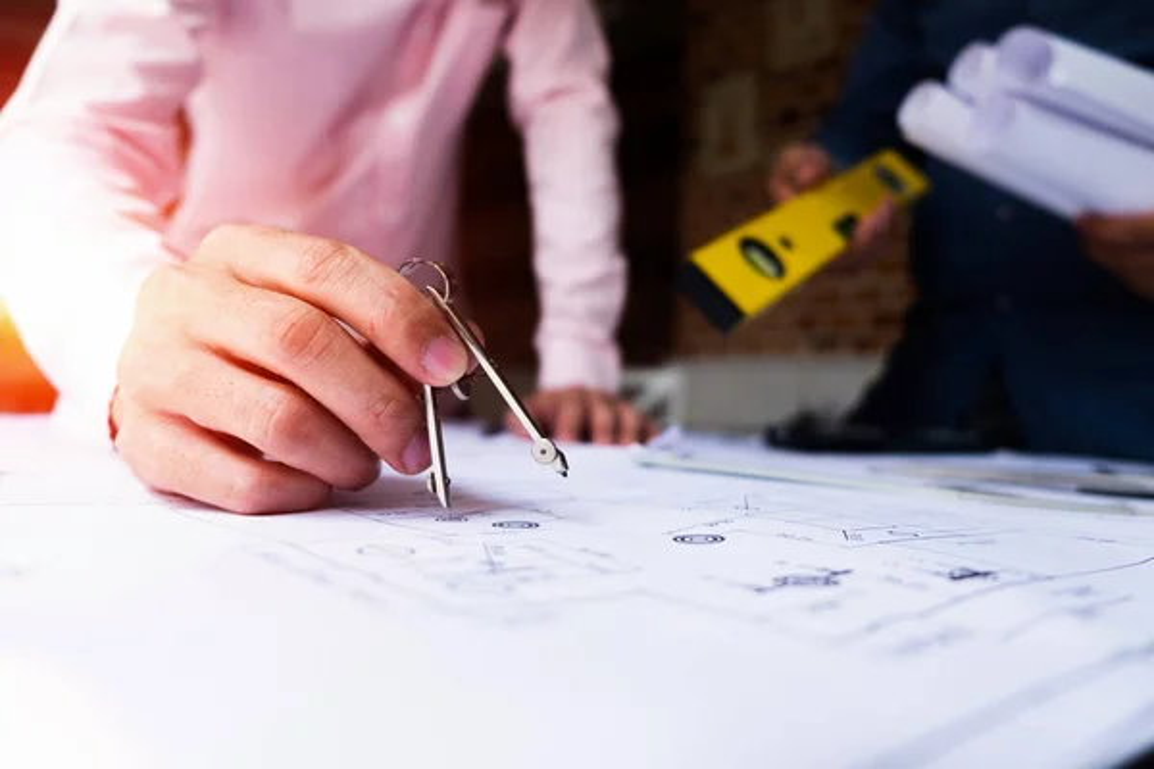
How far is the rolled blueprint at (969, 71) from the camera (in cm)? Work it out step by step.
Endpoints: (972, 43), (972, 100)
Real size ≈ 4.4 cm
Size in the image = 100 − 43 = 57 px
Focal length ≈ 970 px
Distance = focal length × real size ÷ size in the image = 970 × 4.4 ÷ 57 = 74.9 cm
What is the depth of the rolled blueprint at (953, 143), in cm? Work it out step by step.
Endpoints: (907, 95), (1074, 219)
Real size ≈ 16.9 cm
Size in the image = √((1074 − 907)² + (219 − 95)²) = 208 px
Distance = focal length × real size ÷ size in the image = 970 × 16.9 ÷ 208 = 78.8 cm
